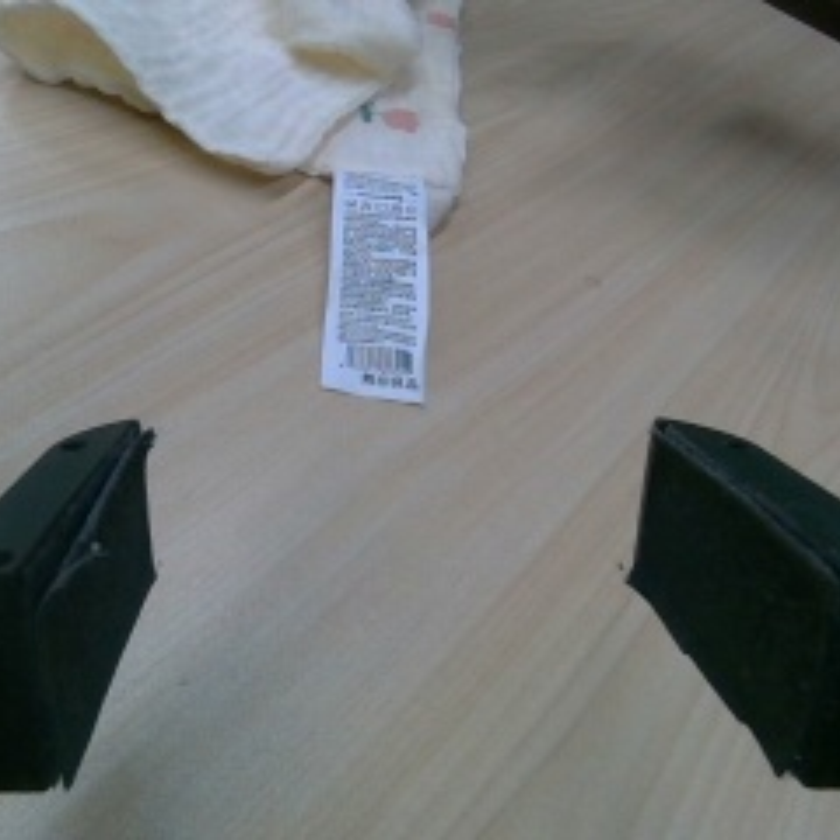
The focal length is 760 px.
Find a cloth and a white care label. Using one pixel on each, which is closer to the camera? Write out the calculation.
Cloth: pixel (309, 85), depth: about 27.1 cm
White care label: pixel (376, 323), depth: about 20.9 cm
Compare the depths: 20.9 < 27.1
Answer: white care label
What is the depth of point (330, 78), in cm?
27.9
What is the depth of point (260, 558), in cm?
16.2
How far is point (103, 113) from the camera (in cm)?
24.3
